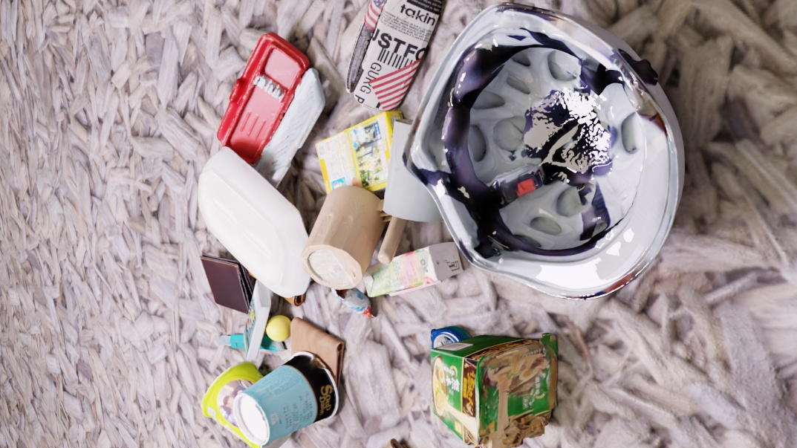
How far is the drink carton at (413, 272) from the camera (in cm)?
82.9
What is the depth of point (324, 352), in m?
1.009
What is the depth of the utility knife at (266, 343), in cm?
113.3
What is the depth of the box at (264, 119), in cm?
95.7
